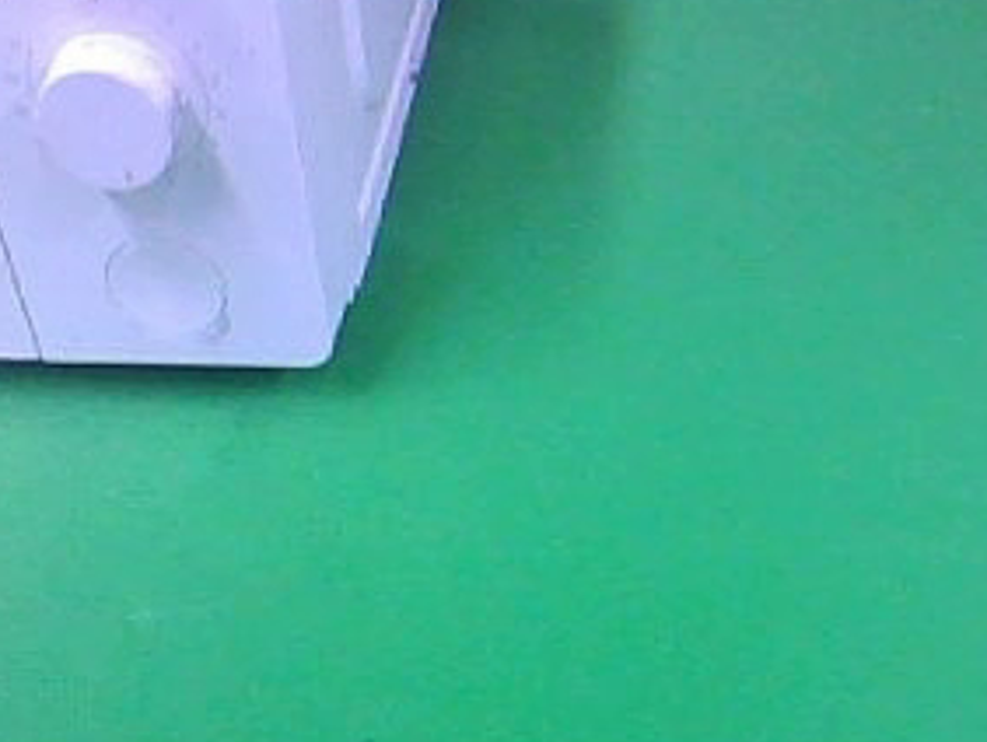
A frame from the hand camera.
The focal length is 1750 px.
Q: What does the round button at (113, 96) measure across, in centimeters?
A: 3.7cm.
